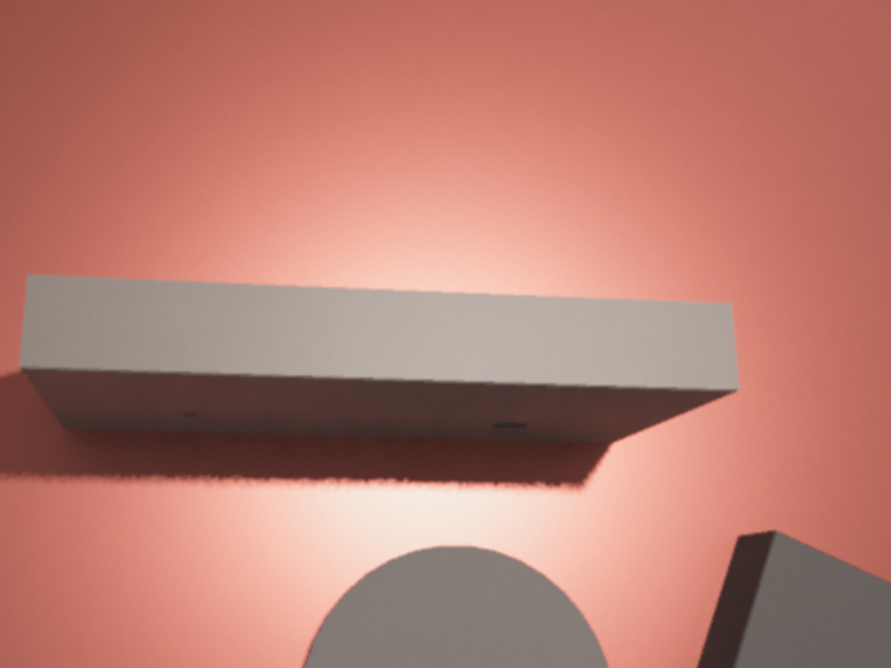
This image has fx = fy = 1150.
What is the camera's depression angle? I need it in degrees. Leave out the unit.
72
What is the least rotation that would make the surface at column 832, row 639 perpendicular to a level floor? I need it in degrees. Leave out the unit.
90
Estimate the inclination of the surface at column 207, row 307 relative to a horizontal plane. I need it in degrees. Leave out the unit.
0
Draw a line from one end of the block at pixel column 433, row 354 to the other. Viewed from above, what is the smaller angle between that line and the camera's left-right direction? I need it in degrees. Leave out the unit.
1
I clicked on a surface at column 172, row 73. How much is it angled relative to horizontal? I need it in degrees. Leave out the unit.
0
